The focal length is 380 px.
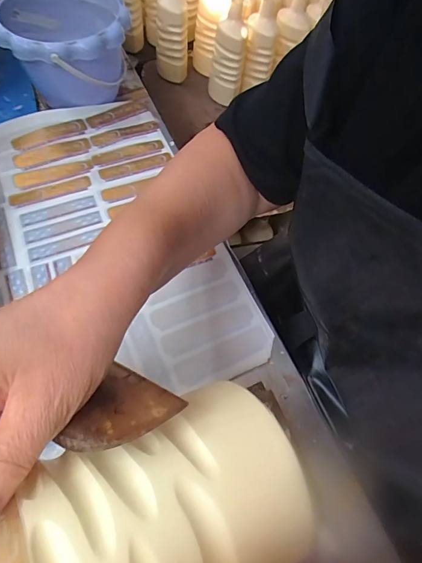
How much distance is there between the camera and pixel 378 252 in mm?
233

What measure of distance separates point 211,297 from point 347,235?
182 mm

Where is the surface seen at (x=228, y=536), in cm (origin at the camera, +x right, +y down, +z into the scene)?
(0.8, 12.2, 19.0)

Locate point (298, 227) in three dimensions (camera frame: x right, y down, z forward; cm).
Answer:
(6.4, -4.0, 27.9)

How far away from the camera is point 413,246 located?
0.694ft

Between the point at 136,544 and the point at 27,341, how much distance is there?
0.331 ft

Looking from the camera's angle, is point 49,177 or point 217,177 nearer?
point 217,177

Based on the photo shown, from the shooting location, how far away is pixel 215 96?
98.3cm

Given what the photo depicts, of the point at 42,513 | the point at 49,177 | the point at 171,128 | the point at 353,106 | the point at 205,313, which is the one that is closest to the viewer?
the point at 42,513

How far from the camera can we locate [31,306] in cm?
18.2

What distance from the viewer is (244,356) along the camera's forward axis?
372mm

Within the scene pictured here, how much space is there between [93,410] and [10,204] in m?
0.331

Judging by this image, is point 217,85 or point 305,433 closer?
point 305,433

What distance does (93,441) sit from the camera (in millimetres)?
184

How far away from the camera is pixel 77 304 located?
0.607ft

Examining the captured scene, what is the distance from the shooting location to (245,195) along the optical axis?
338 millimetres

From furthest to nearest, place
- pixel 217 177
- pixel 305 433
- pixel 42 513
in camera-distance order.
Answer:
1. pixel 305 433
2. pixel 217 177
3. pixel 42 513

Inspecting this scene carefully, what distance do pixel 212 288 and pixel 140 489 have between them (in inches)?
9.28

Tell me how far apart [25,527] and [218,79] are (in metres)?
1.010

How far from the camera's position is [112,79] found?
1.562ft

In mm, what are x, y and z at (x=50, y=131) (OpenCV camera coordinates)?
(-199, -187, 469)

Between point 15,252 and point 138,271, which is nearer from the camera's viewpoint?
point 138,271

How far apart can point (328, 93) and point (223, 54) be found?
2.402 ft
